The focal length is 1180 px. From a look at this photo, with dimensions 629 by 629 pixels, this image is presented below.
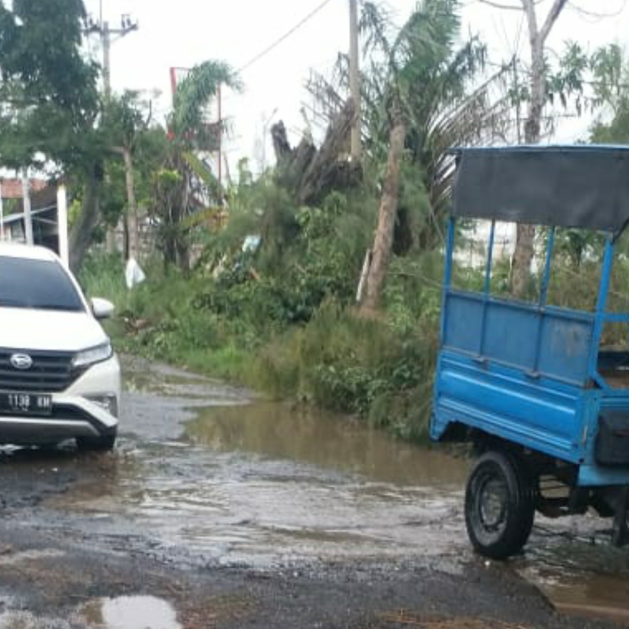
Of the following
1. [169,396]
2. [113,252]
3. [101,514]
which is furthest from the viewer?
[113,252]

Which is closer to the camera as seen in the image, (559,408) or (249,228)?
(559,408)

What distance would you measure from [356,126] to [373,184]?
1294 millimetres

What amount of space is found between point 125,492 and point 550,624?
3.77m

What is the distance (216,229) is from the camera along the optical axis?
2382 centimetres

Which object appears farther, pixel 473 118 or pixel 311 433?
pixel 473 118

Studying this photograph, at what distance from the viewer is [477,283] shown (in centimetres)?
1252

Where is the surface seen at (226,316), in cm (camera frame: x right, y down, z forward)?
(-151, 3, 2027)

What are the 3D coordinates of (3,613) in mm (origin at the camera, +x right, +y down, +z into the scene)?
(-1498, 1438, 5544)

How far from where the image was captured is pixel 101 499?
8.24 meters

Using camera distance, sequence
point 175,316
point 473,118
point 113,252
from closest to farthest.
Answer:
point 473,118
point 175,316
point 113,252

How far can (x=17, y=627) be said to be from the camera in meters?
5.37

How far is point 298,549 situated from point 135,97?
77.7ft

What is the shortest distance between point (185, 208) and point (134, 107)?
357 cm

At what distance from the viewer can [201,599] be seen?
232 inches

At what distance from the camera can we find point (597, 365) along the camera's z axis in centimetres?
651

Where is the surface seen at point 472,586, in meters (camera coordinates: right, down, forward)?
(0.86, 1.48, 6.41)

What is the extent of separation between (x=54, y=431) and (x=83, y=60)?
21.0 metres

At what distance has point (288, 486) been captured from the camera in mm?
9162

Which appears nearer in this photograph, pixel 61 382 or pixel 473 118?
pixel 61 382

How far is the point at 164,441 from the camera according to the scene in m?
11.1

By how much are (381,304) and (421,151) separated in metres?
3.33

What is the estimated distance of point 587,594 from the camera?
20.8 feet
